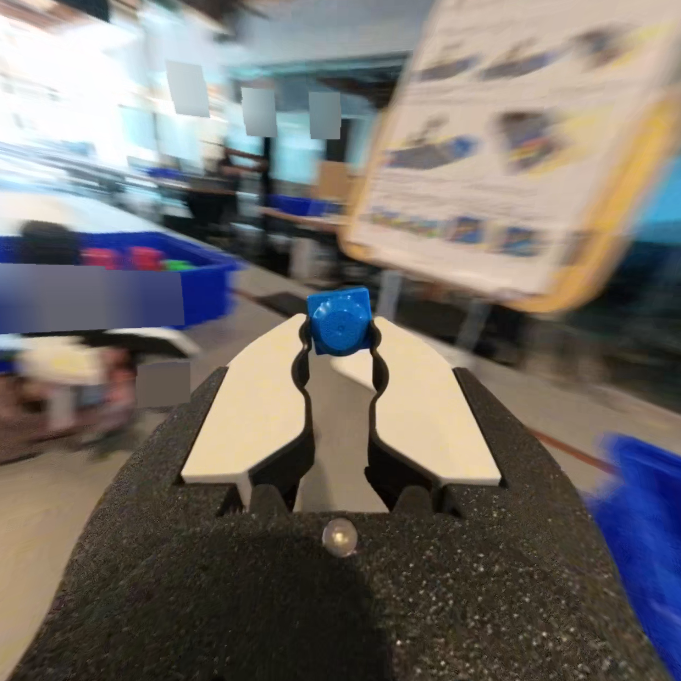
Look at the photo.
the blue block @ 339,320 distance from viewpoint = 4.9 in
range the blue bin @ 206,287 to the poster stand @ 516,166 = 18.5 in
the poster stand @ 516,166 z-depth = 13.6 in
closer one (the blue bin @ 206,287, the spot at pixel 542,196) = The spot at pixel 542,196
camera depth of the spot at pixel 654,324 = 89.4 in
